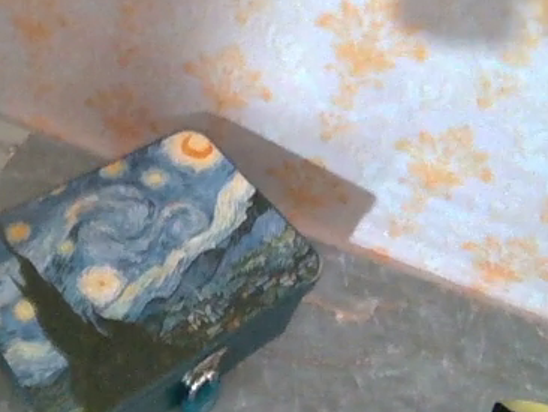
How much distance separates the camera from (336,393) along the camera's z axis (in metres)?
0.37

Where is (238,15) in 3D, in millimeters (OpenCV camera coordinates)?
(-21, -109, 341)

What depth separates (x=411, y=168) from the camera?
387mm

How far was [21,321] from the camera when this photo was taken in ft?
0.89

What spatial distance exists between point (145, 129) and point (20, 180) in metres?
0.10

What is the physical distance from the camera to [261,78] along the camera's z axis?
368 millimetres

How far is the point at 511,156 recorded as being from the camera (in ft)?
1.18

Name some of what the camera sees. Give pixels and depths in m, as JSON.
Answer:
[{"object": "padlock", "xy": [199, 390], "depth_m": 0.321}, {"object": "Starry-Night tin box", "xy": [139, 280], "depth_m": 0.301}]

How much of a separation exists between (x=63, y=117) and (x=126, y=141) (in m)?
0.06

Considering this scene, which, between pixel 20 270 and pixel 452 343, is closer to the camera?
pixel 20 270

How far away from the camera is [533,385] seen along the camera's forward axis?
0.41 metres

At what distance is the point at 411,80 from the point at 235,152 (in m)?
0.13

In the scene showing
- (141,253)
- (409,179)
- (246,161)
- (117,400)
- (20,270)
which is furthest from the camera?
(246,161)

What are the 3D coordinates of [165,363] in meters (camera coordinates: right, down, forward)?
(-0.052, 0.076, 0.278)

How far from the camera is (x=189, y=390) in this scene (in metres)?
0.31

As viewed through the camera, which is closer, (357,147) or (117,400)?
(117,400)

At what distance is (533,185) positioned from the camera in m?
0.37

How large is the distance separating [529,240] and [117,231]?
26.2 centimetres
